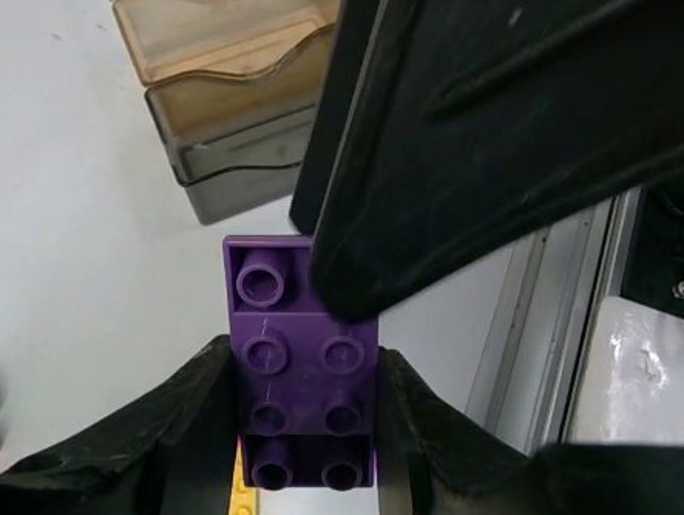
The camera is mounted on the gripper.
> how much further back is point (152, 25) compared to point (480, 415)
0.063 metres
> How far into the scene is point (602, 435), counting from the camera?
0.381 metres
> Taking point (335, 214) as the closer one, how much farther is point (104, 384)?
0.292 metres
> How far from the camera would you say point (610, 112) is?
0.090 metres
